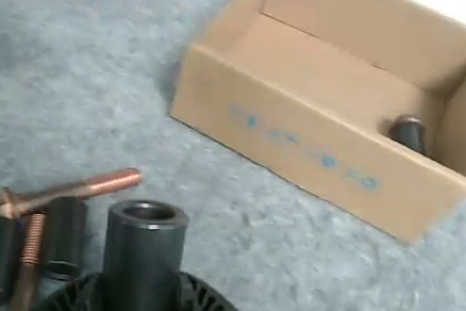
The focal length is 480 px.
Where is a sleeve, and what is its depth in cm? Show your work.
Position in the image: (143, 264)
Opposite edges: (103, 275), (175, 285)
Apparent size = sqrt((175 - 103)^2 + (285 - 275)^2) = 73 px
Real size: about 1.7 cm
Distance from the camera = focal length * real size / apparent size = 480 * 1.7 / 73 = 11.2 cm
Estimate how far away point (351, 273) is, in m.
0.238
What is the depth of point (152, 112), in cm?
28.2
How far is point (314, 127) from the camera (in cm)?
23.4
